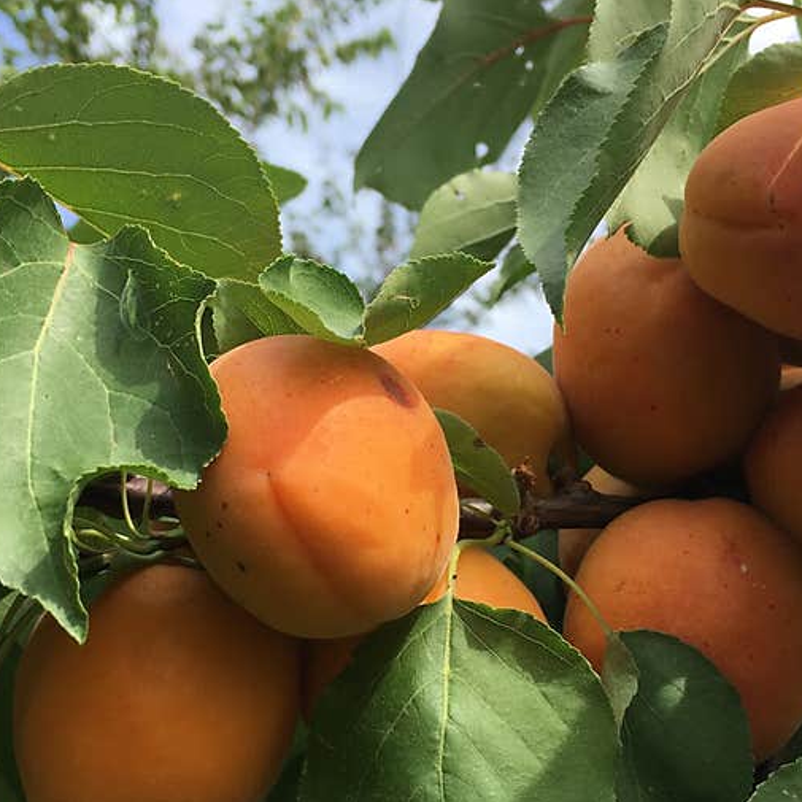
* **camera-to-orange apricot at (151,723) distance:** 0.322 meters.
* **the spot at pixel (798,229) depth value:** 0.342 meters.
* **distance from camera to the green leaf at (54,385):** 0.305 meters.
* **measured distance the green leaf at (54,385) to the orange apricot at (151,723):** 0.059 meters.
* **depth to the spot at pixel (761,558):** 0.367 meters.
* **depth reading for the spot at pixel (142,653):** 0.325 meters.
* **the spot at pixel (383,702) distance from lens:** 0.326 meters.
